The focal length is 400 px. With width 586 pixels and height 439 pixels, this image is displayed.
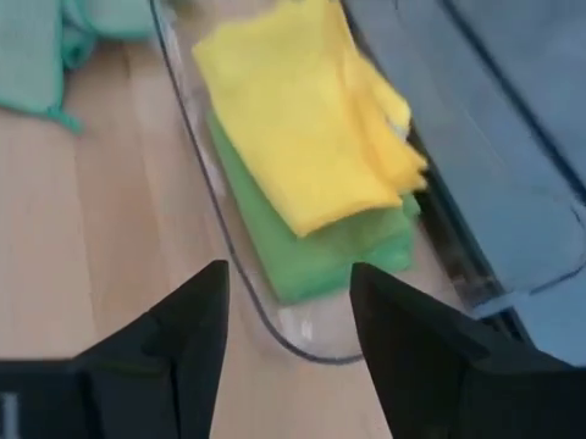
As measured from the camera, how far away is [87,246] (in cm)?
25.0

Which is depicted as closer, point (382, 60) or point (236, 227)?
point (236, 227)

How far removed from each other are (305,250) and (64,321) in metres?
0.15

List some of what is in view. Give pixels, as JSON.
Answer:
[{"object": "clear bin", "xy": [528, 249]}]

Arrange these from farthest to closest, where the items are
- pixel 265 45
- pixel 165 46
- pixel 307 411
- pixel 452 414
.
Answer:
pixel 165 46, pixel 265 45, pixel 307 411, pixel 452 414

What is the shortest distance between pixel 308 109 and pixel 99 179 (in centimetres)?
15.5

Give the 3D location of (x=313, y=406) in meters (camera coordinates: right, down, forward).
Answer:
(0.011, 0.111, 0.237)

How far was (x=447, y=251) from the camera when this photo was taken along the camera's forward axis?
0.978 ft

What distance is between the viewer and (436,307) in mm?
82

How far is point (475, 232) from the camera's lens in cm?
31.3

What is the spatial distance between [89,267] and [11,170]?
9.6 cm

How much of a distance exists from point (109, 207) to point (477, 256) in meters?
0.26

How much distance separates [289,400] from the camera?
236mm

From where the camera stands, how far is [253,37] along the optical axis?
0.902 feet

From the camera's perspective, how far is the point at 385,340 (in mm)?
91

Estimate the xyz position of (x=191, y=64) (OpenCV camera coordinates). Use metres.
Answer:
(-0.088, -0.134, 0.332)

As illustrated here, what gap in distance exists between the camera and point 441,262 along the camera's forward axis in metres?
0.29
